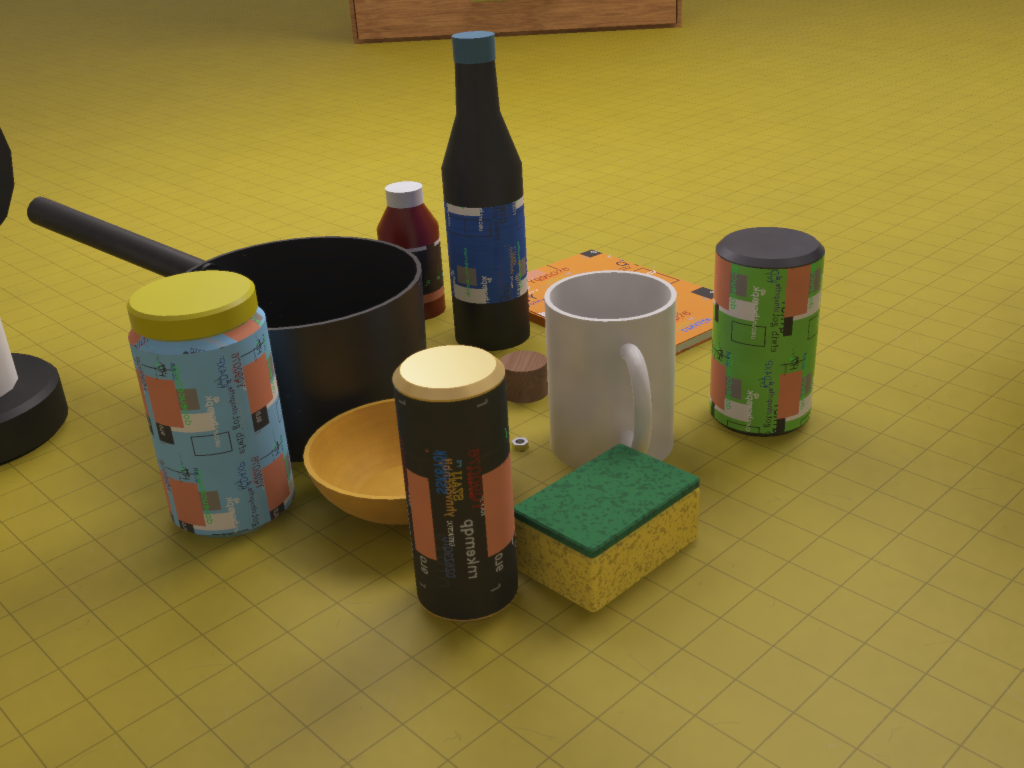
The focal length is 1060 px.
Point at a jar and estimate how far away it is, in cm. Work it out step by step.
Position in the image: (211, 401)
Edges: (185, 273), (238, 534)
Apparent size = sqrt((238 - 185)^2 + (534 - 273)^2) = 266 px
Physical size ≈ 15.2 cm
Depth = focal length * physical size / apparent size = 1060 * 15.2 / 266 = 60.6 cm
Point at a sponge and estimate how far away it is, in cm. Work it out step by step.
Position in the image: (606, 525)
Edges: (531, 576), (678, 468)
Apparent size = sqrt((678 - 531)^2 + (576 - 468)^2) = 182 px
Physical size ≈ 10.0 cm
Depth = focal length * physical size / apparent size = 1060 * 10.0 / 182 = 58.2 cm
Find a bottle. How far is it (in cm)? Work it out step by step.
Position in the image: (484, 207)
Edges: (443, 194), (522, 188)
Apparent size = sqrt((522 - 443)^2 + (194 - 188)^2) = 79 px
Physical size ≈ 5.9 cm
Depth = focal length * physical size / apparent size = 1060 * 5.9 / 79 = 79.2 cm
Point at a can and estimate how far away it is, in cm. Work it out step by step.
Position in the image: (765, 329)
Edges: (762, 436), (771, 227)
Apparent size = sqrt((771 - 762)^2 + (436 - 227)^2) = 209 px
Physical size ≈ 13.2 cm
Depth = focal length * physical size / apparent size = 1060 * 13.2 / 209 = 66.9 cm
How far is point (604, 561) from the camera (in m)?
0.53
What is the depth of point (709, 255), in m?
0.98
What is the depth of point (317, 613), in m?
0.55
